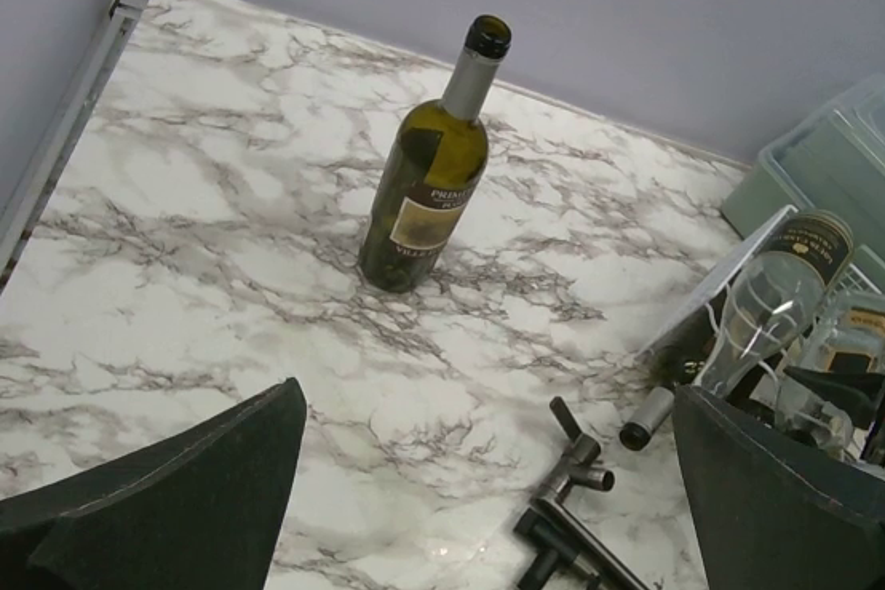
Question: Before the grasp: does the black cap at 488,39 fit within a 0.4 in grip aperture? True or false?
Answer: false

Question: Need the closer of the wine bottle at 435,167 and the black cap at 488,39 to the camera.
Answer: The black cap sits closer.

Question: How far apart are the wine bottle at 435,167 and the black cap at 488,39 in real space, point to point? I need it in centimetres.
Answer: They're about 10.9 cm apart.

